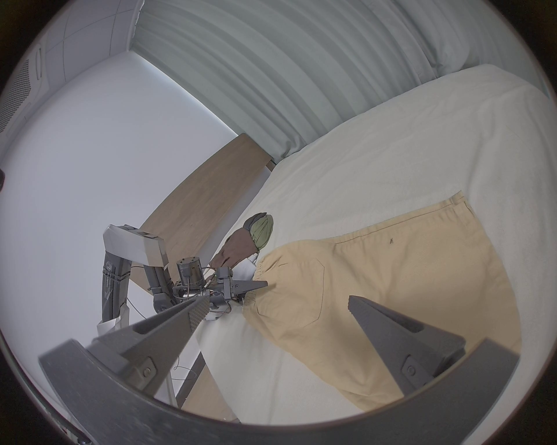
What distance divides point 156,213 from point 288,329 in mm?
1009

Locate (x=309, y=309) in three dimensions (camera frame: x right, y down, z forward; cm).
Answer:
(5.1, 14.0, 22.0)

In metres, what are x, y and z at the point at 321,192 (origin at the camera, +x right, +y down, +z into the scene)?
(0.146, -0.101, 0.487)

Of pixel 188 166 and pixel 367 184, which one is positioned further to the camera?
pixel 188 166

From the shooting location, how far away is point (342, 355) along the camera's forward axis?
134mm

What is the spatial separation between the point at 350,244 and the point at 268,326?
21.4 centimetres

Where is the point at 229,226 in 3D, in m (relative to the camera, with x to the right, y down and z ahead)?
(-0.359, 0.022, 1.091)

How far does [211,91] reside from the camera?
3.294 feet

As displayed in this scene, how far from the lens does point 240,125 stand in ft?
3.973

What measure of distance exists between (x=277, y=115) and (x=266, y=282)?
1.277 meters

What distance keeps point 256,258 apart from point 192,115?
1429 mm

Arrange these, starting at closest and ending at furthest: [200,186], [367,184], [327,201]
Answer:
[367,184]
[327,201]
[200,186]

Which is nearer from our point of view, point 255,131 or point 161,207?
point 161,207

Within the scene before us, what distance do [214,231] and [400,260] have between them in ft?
3.424

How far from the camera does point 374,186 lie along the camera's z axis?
32.2 cm

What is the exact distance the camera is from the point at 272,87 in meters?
0.894

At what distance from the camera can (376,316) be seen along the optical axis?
6.3 cm

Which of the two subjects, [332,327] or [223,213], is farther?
[223,213]

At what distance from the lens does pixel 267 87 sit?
0.901 metres

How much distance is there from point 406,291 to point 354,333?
87 millimetres

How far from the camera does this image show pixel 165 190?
88.9 centimetres

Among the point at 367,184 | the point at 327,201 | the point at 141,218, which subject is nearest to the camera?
the point at 367,184

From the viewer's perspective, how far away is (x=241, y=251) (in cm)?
55.2
